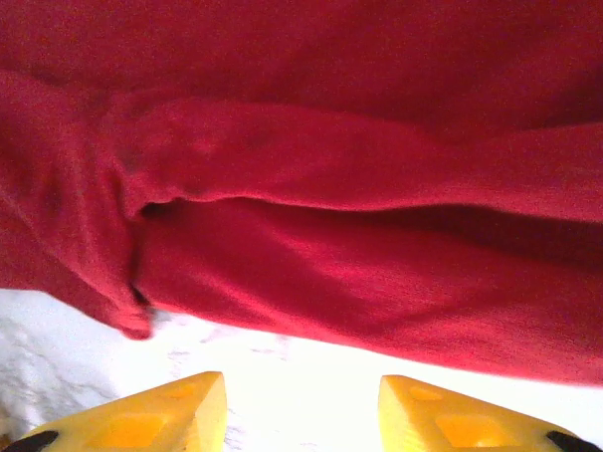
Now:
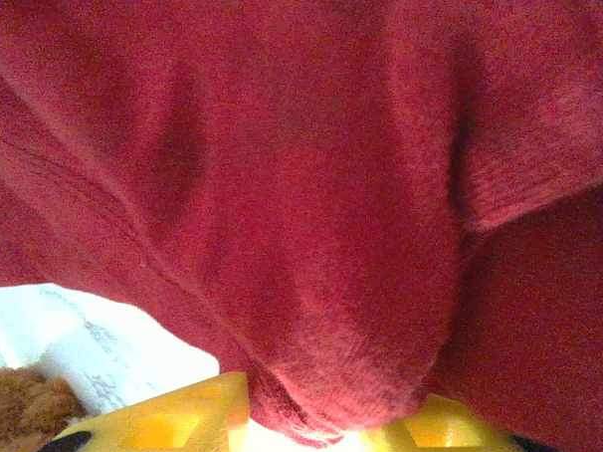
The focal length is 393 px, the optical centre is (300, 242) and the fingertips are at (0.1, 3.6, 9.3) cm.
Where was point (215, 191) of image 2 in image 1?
[66, 214]
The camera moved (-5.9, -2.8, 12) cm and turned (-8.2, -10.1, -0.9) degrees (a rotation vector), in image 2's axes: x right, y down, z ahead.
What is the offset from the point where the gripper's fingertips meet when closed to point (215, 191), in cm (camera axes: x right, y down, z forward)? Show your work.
Same point in image 1: (66, 214)
Lens distortion: small
Without the rotation = (66, 214) rotated by (8.2, 10.1, 0.9) degrees = (149, 158)
Shift in x = 149 − 215 = -66 px
Pixels from centre = 149 − 300 = -151 px
Depth = (focal length × move right − pixels from centre × move ahead) / shift = (393 × (-5.9) − (-151) × 12) / (-66) = (-2318.7 − (-1812)) / (-66) = -506.7 / (-66) = 7.7 cm
Right of the camera = (x − centre x) × depth / focal length = (215 − 300) × 7.7 / 393 = -1.7 cm
Down from the camera = (y − centre y) × depth / focal length = (191 − 242) × 7.7 / 393 = -1.0 cm
Offset = (right, down, depth) − fingertips = (-1.7, -1.0, 7.7) − (0.1, 3.6, 9.3) = (-1.8, -4.6, -1.6) cm
Between the fingers? no
